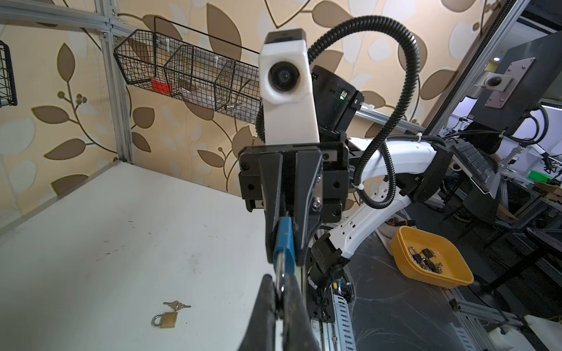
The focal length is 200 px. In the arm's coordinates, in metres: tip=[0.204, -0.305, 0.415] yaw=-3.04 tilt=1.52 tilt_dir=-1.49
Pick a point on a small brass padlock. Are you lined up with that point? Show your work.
Small brass padlock: pixel (168, 318)
Going straight down, the gripper lands: below the image
Gap right in the image: about -0.133 m
Gap up in the image: about 0.160 m
Image right, in the arm's axes = (cos(yaw), sin(yaw)) = (cos(-3.04), sin(-3.04)) = (-0.995, -0.101)
Image up, in the arm's axes = (-sin(yaw), cos(yaw)) = (0.101, -0.995)
Move = gap right * image right + gap up * image up = -0.133 * (-0.995, -0.101) + 0.160 * (0.101, -0.995) = (0.148, -0.146) m
Goal = tip + move = (0.204, -0.305) + (0.148, -0.146) = (0.352, -0.451) m
Length of the move = sqrt(0.148^2 + (-0.146)^2) = 0.208 m
Lined up (within 0.02 m)? 0.208 >= 0.02, so no
